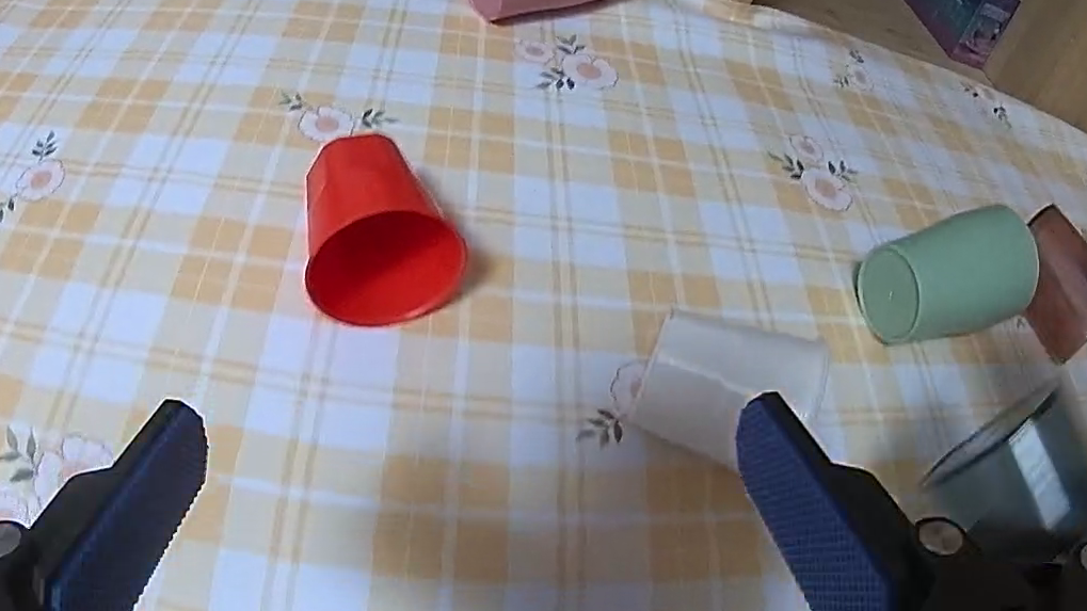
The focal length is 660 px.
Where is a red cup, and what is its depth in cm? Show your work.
Position in the image: (385, 257)
Edges: (385, 137), (385, 325)
Size in pixels = 325 − 137 = 188 px
Actual size ≈ 8.2 cm
Depth = focal length × actual size / size in pixels = 660 × 8.2 / 188 = 28.8 cm
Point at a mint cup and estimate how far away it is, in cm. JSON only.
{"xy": [960, 276], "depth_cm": 26.8}
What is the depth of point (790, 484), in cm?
8.8
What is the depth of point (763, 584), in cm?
21.4
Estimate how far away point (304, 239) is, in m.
0.304
